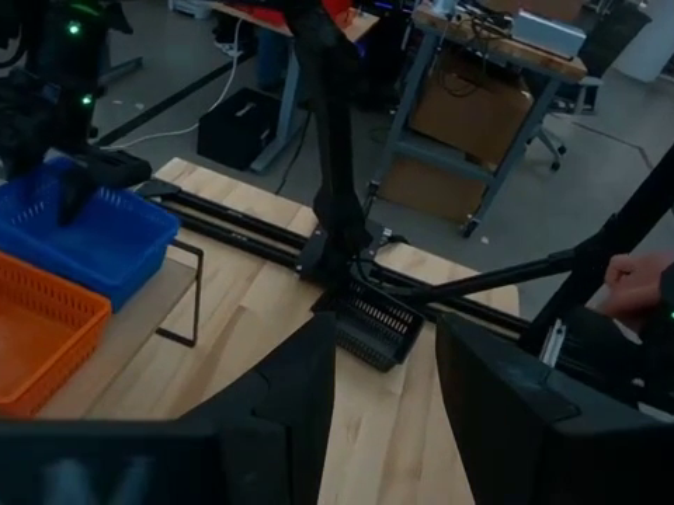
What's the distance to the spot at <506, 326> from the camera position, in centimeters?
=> Its depth is about 81.7 centimeters.
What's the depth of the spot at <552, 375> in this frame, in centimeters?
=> Maybe 7.1 centimeters.
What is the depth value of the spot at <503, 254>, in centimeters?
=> I'd estimate 253.9 centimeters.
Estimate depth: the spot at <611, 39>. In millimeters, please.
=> 3155 millimeters, roughly.
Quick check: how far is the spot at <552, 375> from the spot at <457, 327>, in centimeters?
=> Estimated: 2.4 centimeters.
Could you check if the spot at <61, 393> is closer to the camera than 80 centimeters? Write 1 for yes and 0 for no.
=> 1
